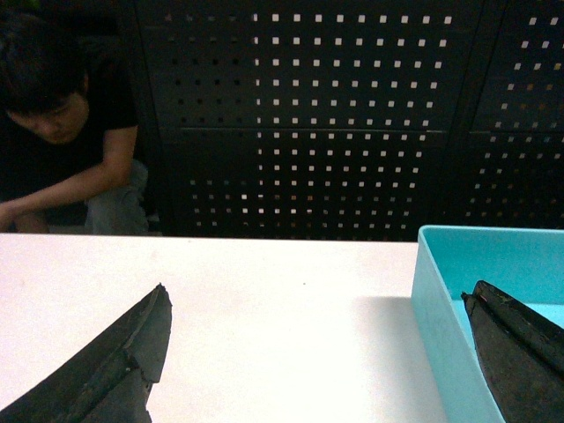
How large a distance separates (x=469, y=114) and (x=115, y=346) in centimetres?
78.2

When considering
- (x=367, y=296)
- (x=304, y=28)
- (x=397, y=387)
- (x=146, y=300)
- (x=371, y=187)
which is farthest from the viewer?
(x=371, y=187)

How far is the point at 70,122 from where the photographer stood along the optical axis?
0.837 metres

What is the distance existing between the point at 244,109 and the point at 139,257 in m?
0.357

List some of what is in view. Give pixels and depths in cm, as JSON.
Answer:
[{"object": "seated person", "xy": [63, 123], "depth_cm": 82.6}]

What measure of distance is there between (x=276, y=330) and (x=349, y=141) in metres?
0.461

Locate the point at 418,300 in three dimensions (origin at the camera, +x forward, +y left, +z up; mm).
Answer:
(397, -143, -91)

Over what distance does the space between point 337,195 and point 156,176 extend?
0.400 meters

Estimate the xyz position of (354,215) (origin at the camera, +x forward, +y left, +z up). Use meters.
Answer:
(0.828, -0.150, 0.009)

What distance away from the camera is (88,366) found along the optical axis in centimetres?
6.9

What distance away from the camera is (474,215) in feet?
2.740

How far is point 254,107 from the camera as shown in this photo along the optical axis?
697 mm

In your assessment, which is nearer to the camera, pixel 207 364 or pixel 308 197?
pixel 207 364

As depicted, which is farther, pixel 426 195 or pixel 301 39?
pixel 426 195

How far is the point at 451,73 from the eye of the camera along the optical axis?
663mm

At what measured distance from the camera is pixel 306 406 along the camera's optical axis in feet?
1.084

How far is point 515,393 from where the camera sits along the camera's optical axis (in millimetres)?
84

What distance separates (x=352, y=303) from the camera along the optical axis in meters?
0.432
